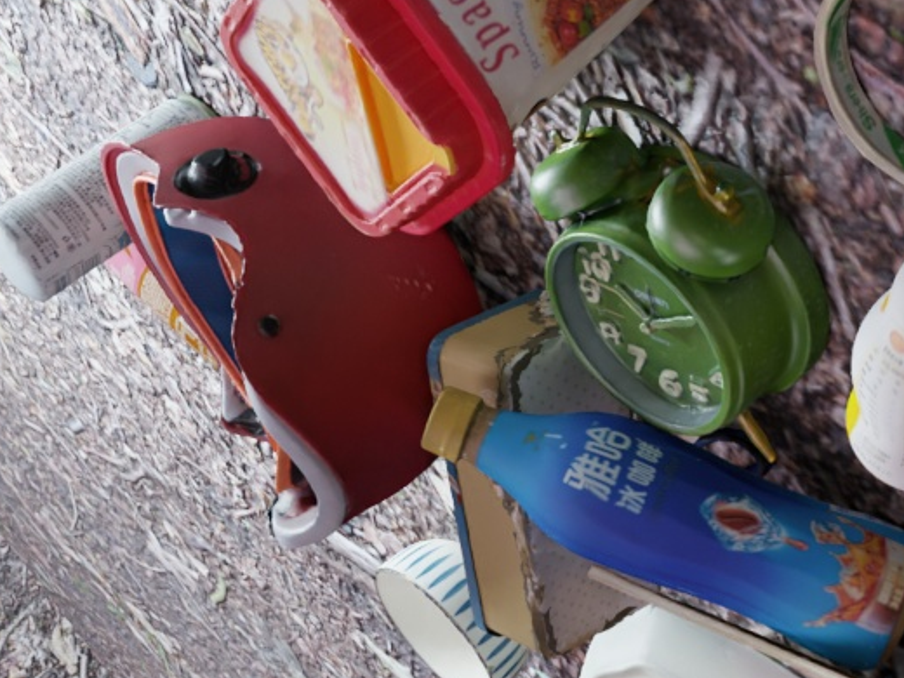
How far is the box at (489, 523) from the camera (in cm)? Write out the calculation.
Endpoints: (482, 314), (588, 641)
Actual size ≈ 16.8 cm
Size in the image = √((588 − 482)² + (641 − 314)²) = 344 px
Focal length ≈ 1600 px
Depth = focal length × actual size / size in the image = 1600 × 16.8 / 344 = 78.1 cm
